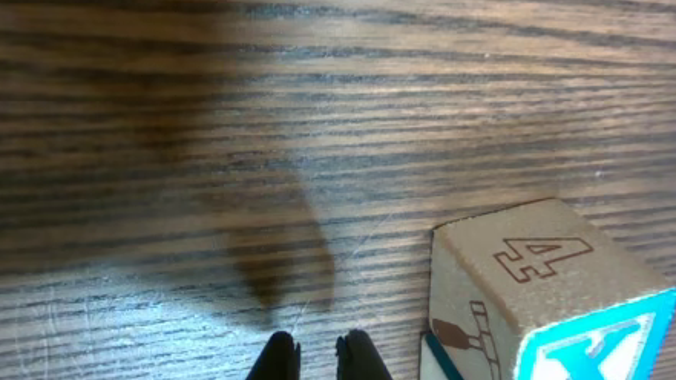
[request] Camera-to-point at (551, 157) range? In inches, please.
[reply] 4.0 in
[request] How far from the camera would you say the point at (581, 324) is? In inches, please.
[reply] 3.2 in
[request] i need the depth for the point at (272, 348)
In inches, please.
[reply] 3.3 in
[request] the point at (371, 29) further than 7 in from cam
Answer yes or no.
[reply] No
